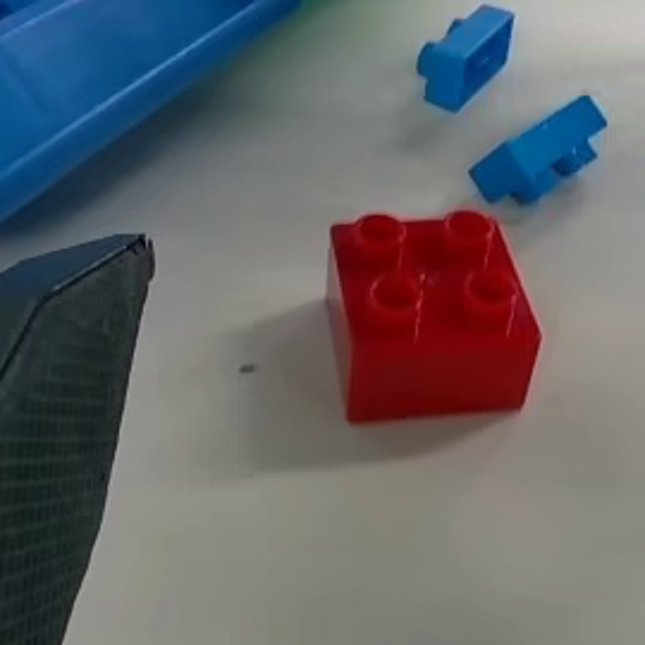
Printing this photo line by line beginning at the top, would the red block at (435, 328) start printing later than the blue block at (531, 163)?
Yes.

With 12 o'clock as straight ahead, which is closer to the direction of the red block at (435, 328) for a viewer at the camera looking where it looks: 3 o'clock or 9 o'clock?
3 o'clock.

